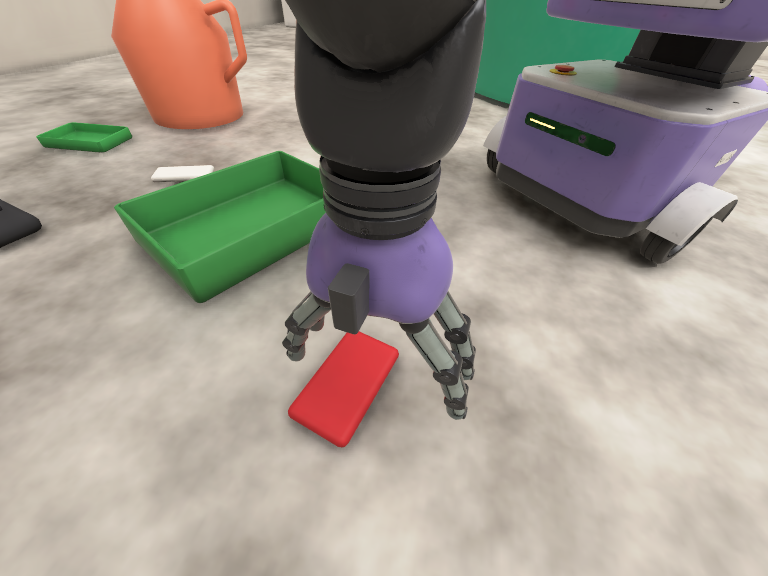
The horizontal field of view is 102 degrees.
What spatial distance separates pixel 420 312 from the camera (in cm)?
17.5

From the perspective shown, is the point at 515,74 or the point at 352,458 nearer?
the point at 352,458

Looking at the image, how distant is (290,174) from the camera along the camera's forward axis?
72.3 centimetres

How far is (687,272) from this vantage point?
0.572m

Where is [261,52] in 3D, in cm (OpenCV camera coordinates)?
(-75.9, -146.0, 193.1)

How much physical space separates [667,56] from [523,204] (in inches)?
13.32

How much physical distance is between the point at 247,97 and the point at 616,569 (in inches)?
62.61

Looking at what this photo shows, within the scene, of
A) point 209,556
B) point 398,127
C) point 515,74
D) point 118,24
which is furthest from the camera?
point 515,74

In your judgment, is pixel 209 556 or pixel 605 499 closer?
pixel 209 556

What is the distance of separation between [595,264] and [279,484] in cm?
61.3

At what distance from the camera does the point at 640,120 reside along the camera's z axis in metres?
0.446

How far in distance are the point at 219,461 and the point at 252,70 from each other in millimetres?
1863

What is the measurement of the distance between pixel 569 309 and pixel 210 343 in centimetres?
53.9

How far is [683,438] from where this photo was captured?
35.9 centimetres

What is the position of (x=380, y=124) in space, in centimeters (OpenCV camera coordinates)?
(-0.1, -6.1, 11.6)

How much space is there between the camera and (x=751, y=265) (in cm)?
59.4

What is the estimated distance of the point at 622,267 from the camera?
57.5 cm

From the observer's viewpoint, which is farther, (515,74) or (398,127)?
(515,74)

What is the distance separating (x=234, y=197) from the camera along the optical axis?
0.675 metres

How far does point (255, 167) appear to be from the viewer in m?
0.679

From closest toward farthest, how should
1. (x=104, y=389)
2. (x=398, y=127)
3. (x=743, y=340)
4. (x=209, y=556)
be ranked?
(x=398, y=127)
(x=209, y=556)
(x=104, y=389)
(x=743, y=340)

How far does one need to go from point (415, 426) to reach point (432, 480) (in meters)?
0.056

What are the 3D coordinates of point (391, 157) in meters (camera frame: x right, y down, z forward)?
(0.003, -0.050, 0.119)
